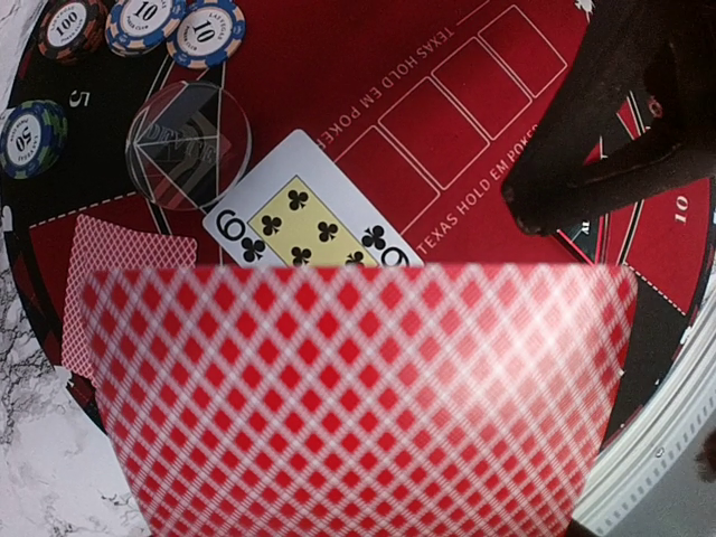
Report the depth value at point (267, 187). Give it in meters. Roughly 0.163 m.
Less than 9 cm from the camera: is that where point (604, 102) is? Yes.
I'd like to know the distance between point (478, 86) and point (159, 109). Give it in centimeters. Roughly 15.4 cm.
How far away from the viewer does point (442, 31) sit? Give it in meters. Roughly 0.160 m.
